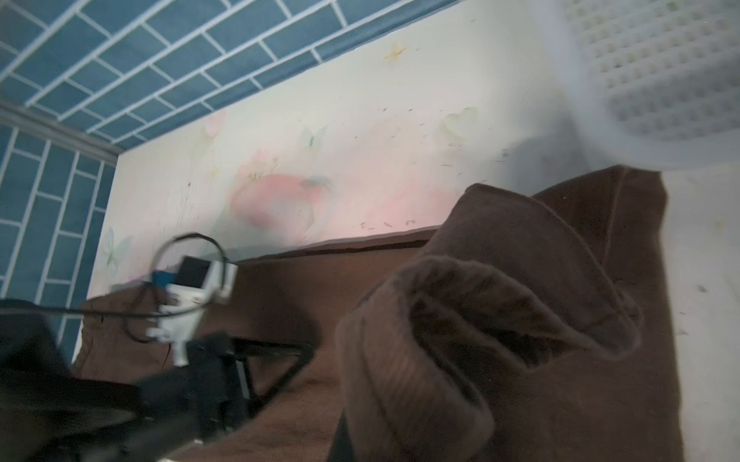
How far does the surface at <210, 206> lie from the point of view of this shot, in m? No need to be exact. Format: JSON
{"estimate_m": 0.41}
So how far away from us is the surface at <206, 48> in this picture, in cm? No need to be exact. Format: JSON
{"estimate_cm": 39}
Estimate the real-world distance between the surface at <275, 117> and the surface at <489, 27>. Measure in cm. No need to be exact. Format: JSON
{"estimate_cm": 30}
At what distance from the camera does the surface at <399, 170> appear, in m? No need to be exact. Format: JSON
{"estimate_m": 0.29}
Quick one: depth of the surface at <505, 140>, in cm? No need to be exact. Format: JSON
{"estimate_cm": 26}
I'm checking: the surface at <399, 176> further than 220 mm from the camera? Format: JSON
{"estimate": true}
